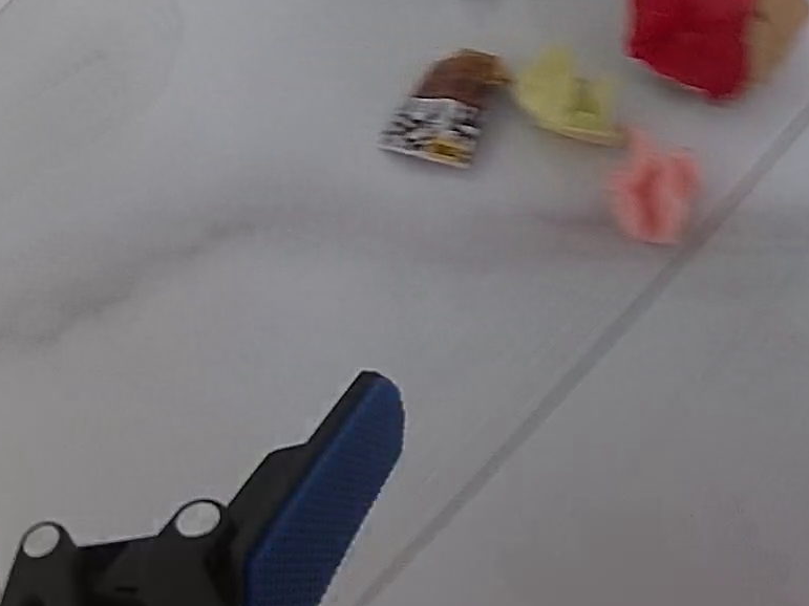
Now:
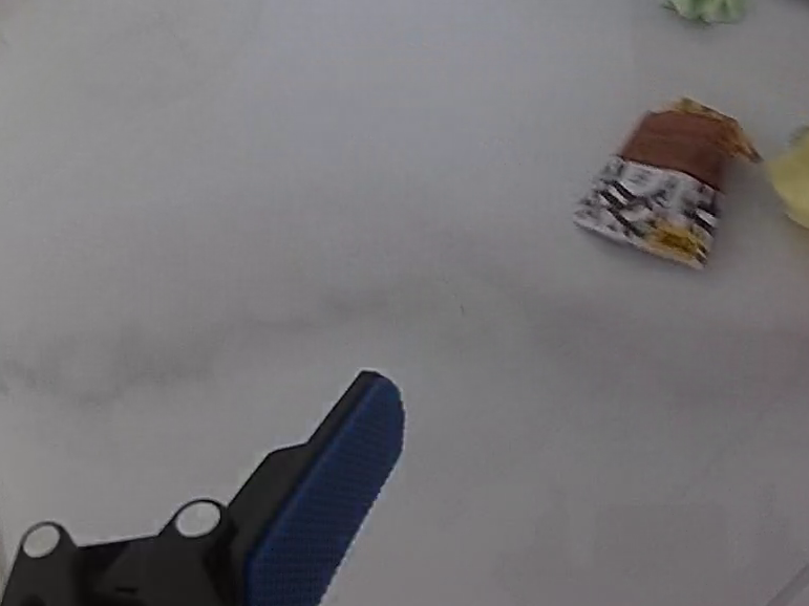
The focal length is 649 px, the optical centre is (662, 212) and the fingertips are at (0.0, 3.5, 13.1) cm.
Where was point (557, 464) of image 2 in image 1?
[363, 325]
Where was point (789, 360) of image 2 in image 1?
[532, 229]
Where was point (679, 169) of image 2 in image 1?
[450, 97]
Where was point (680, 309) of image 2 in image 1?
[451, 200]
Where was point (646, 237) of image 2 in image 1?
[426, 149]
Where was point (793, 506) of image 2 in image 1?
[534, 345]
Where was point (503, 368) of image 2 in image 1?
[327, 260]
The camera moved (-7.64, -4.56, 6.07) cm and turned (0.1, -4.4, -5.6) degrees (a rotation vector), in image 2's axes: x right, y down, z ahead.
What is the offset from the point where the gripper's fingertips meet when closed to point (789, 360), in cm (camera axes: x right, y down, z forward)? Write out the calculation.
Same point in image 1: (532, 229)
Lens distortion: small
Without the rotation = (532, 229) rotated by (-0.1, 4.4, 5.6) degrees = (582, 220)
Disparity in x = 582 - 789 = -207 px
Pixels from centre = 582 - 662 = -80 px
Depth = (focal length * move right - pixels from centre * move ahead) / disparity = (649 * (-7.64) - (-80) * 6.07) / (-207) = (-4958.36 - (-485.6)) / (-207) = -4472.76 / (-207) = 21.6 cm
Right of the camera ~ 4.4 cm
Down from the camera ~ 5.1 cm
From the fingertips = (right, down, depth) - fingertips = (4.4, 5.1, 21.6) - (0.0, 3.5, 13.1) = (4.4, 1.6, 8.5) cm
Between the fingers? no
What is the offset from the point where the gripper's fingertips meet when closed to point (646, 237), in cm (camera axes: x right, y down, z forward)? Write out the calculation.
Same point in image 1: (426, 149)
Lens distortion: too large to triangulate
Depth ~ 22.3 cm
Right of the camera = (x - centre x) * depth / focal length = (646 - 662) * 22.3 / 649 = -0.5 cm
Down from the camera = (y - centre y) * depth / focal length = (237 - 212) * 22.3 / 649 = 0.9 cm
From the fingertips = (right, down, depth) - fingertips = (-0.5, 0.9, 22.3) - (0.0, 3.5, 13.1) = (-0.5, -2.6, 9.2) cm
Between the fingers? no
